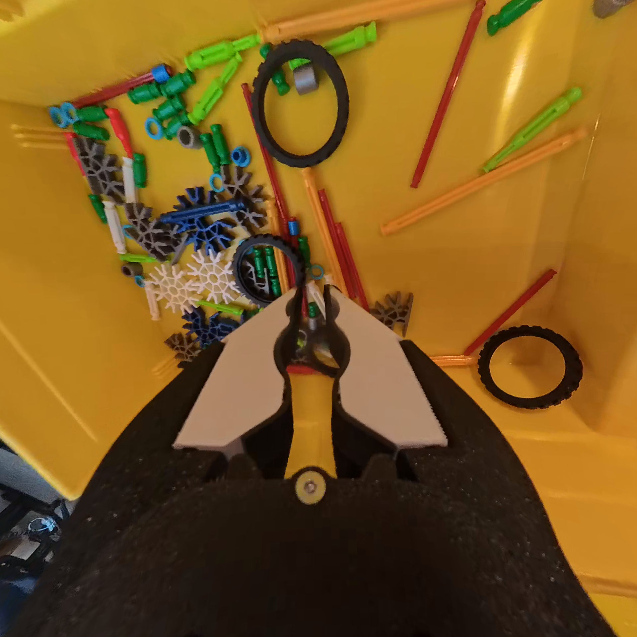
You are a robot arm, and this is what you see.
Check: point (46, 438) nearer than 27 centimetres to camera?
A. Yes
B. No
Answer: A.
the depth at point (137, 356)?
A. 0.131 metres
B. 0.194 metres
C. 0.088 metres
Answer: B.
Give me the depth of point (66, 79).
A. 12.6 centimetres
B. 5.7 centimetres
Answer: A.
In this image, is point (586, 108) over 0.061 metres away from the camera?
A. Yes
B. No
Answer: A.
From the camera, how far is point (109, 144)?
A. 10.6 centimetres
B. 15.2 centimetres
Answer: B.
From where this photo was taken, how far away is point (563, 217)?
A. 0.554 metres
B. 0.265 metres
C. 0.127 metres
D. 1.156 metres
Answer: C.
